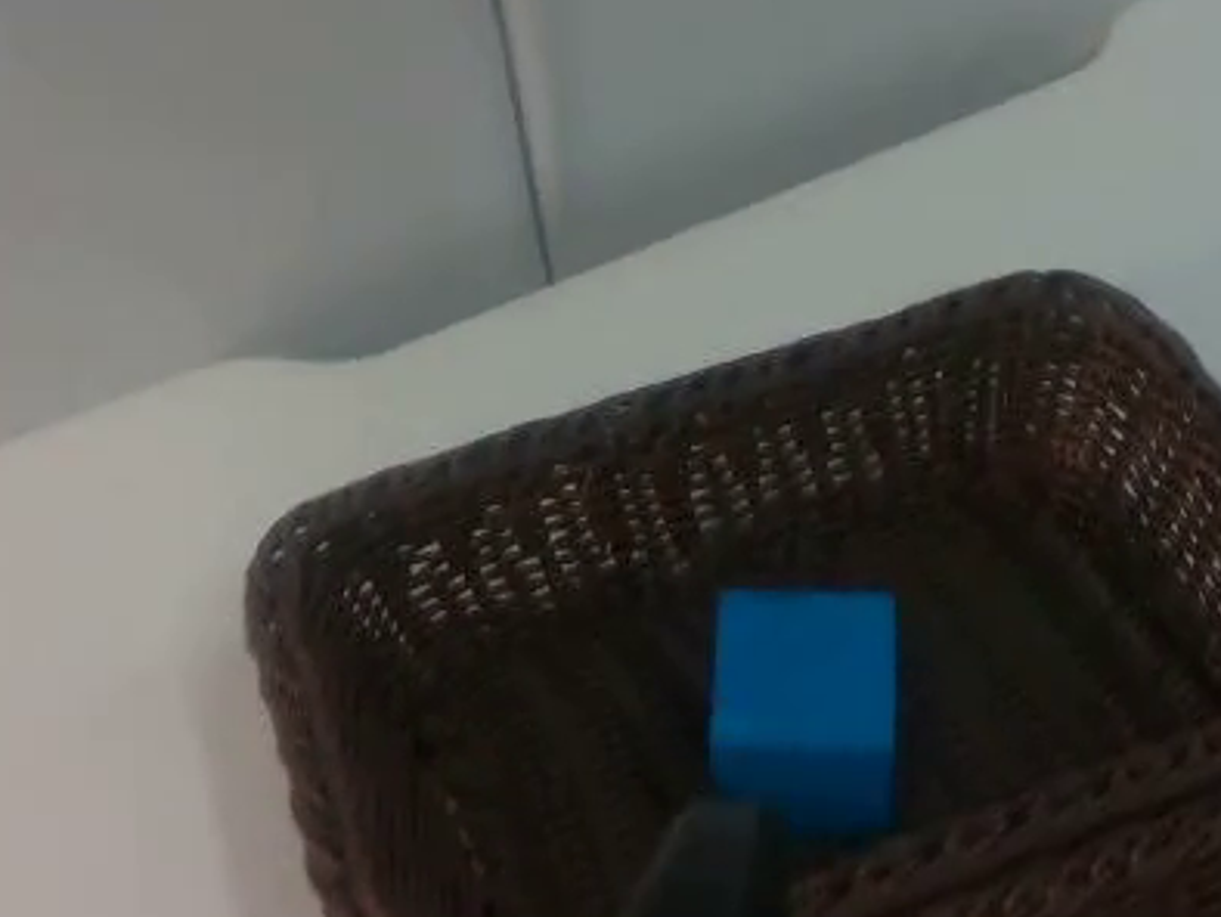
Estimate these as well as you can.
How wide is the blue cube, for grasping purposes in centimetres? Tell me briefly.
Close to 4.9cm.
what is distance of the blue cube to the camera
Answer in centimetres. Tell me briefly.
The blue cube sits about 50.6cm away.
